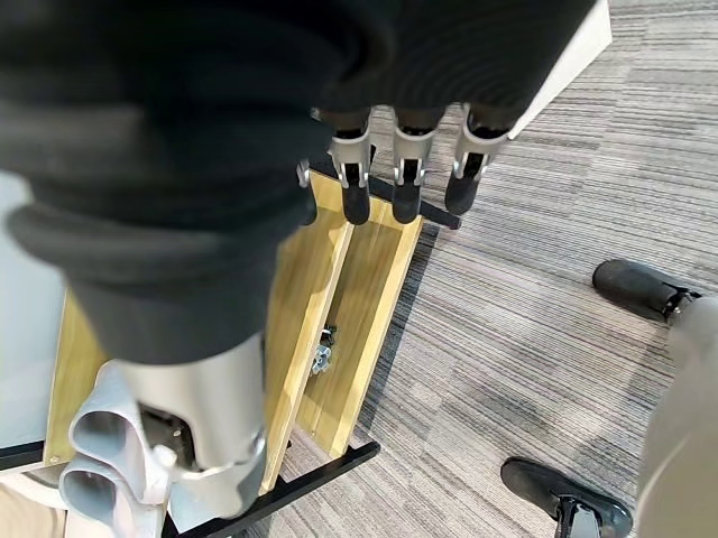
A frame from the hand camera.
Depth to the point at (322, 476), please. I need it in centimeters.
67.3 centimeters from the camera.
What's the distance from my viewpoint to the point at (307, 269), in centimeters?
57.1 centimeters, roughly.
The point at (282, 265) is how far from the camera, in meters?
Estimated at 0.610 meters.
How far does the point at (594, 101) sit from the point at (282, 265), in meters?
About 0.579 meters apart.
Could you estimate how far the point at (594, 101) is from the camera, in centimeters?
Looks like 57.4 centimeters.
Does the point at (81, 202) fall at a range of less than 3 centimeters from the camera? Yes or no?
No
